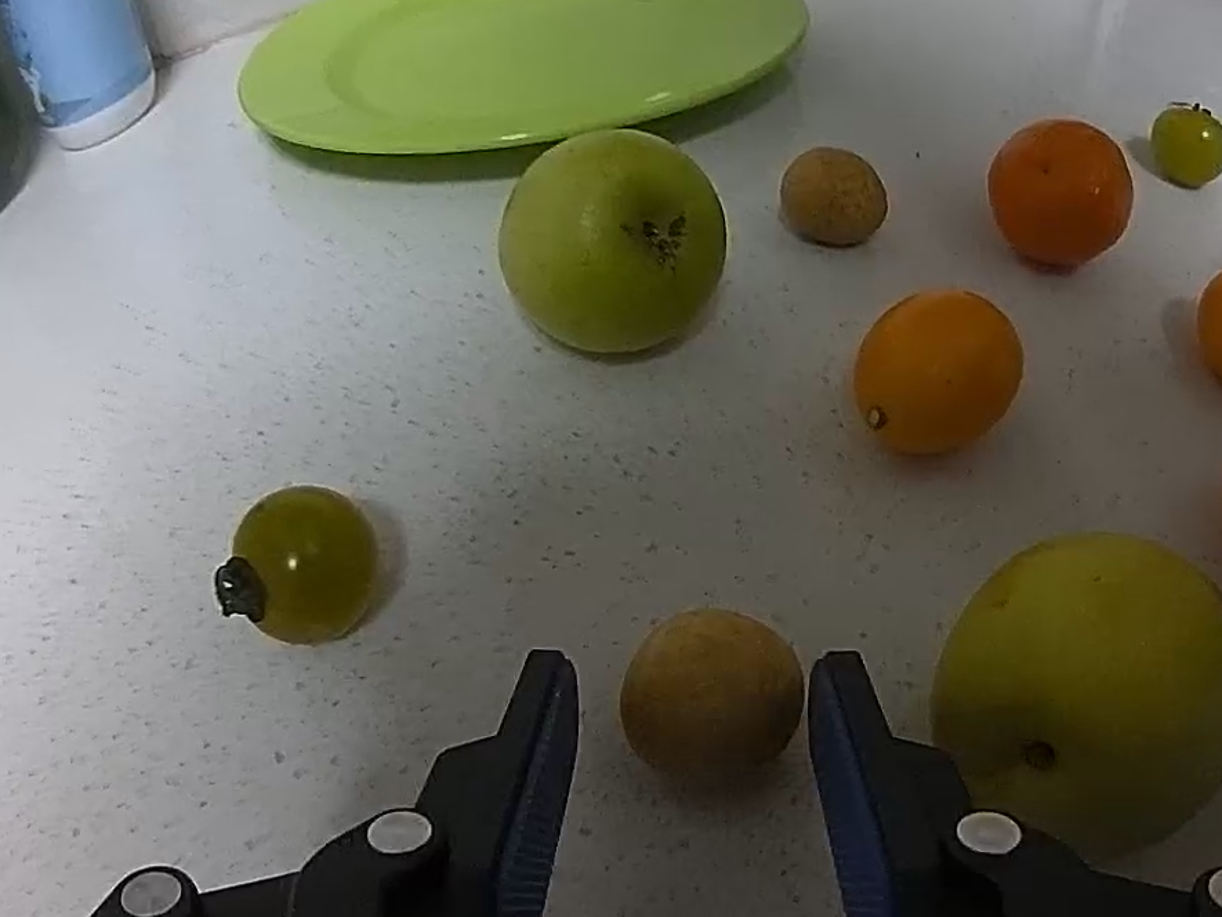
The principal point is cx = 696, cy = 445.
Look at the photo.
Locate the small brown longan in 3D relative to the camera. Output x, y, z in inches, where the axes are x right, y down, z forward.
[0.1, 1.3, 4.6]
